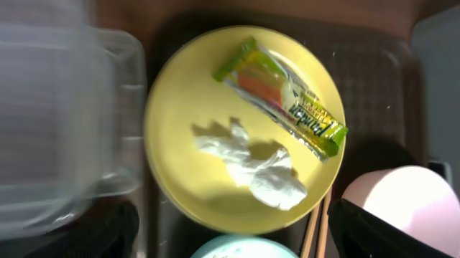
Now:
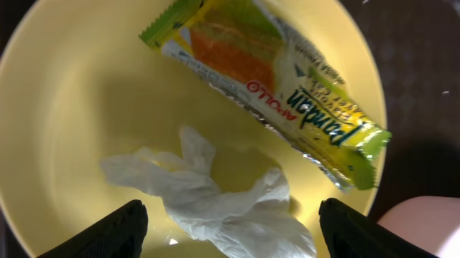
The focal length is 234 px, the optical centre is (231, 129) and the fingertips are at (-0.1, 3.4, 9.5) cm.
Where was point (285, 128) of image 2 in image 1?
[288, 125]
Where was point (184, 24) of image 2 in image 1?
[234, 69]
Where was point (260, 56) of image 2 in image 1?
[273, 86]
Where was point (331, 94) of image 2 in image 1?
[313, 106]
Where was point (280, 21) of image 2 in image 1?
[284, 67]
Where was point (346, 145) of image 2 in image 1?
[323, 136]
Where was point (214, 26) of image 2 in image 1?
[249, 71]
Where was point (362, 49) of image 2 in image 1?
[330, 82]
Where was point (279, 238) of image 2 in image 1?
[286, 182]
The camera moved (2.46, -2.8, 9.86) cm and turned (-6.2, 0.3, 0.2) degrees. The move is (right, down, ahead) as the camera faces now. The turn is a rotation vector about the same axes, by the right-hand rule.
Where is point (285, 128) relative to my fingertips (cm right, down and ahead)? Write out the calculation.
Match in image 1: (288, 125)
Lens distortion: small
Corrected for the turn = (288, 125) rotated by (6.2, -0.3, -0.2) degrees = (287, 99)
Disparity in y = 99 - 128 = -29 px
Pixels from centre = 99 - 129 = -30 px
Depth = (focal length * move down - pixels from centre * move ahead) / disparity = (234 * (-2.8) - (-30) * 9.86) / (-29) = (-655.2 - (-295.8)) / (-29) = -359.4 / (-29) = 12.4 cm
Right of the camera = (x - centre x) * depth / focal length = (285 - 231) * 12.4 / 234 = 2.9 cm
Down from the camera = (y - centre y) * depth / focal length = (128 - 129) * 12.4 / 234 = -0.1 cm
From the fingertips = (right, down, depth) - fingertips = (2.9, -0.1, 12.4) - (-0.1, 3.4, 9.5) = (3.0, -3.5, 2.9) cm
Between the fingers? no
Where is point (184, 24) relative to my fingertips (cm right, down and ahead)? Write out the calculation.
Match in image 1: (234, 69)
Lens distortion: small
Corrected for the turn = (234, 69) rotated by (6.2, -0.3, -0.2) degrees = (233, 41)
Disparity in x = 233 - 184 = 49 px
Pixels from centre = 233 - 231 = 2 px
Depth = (focal length * move right - pixels from centre * move ahead) / disparity = (234 * 2.46 - 2 * 9.86) / 49 = (575.64 - 19.72) / 49 = 555.92 / 49 = 11.3 cm
Right of the camera = (x - centre x) * depth / focal length = (184 - 231) * 11.3 / 234 = -2.3 cm
Down from the camera = (y - centre y) * depth / focal length = (24 - 129) * 11.3 / 234 = -5.1 cm
From the fingertips = (right, down, depth) - fingertips = (-2.3, -5.1, 11.3) - (-0.1, 3.4, 9.5) = (-2.2, -8.5, 1.8) cm
Between the fingers? no
